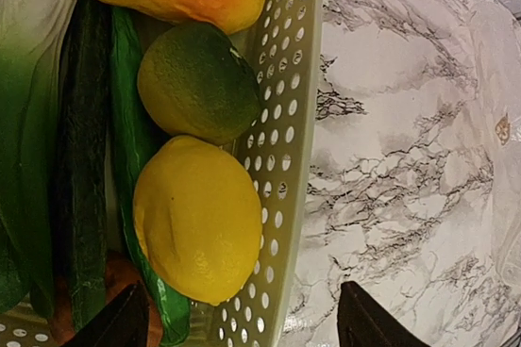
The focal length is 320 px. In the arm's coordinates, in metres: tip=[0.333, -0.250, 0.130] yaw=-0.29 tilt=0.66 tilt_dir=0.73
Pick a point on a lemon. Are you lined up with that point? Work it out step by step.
Lemon: pixel (196, 204)
Spot straight below the gripper: (205, 265)
Error right in the picture ≈ -0.003 m
Error up in the picture ≈ 0.028 m
Picture right, in the arm's axes = (cos(yaw), sin(yaw)) = (cos(-0.29), sin(-0.29)) = (0.958, -0.286)
Picture up, in the arm's axes = (-sin(yaw), cos(yaw)) = (0.286, 0.958)
Move = error right * picture right + error up * picture up = -0.003 * (0.958, -0.286) + 0.028 * (0.286, 0.958) = (0.005, 0.028) m
Target = tip + move = (0.333, -0.250) + (0.005, 0.028) = (0.338, -0.222) m
Length of the move = sqrt(0.005^2 + 0.028^2) = 0.028 m
Lined up (within 0.02 m)? 0.028 >= 0.02, so no
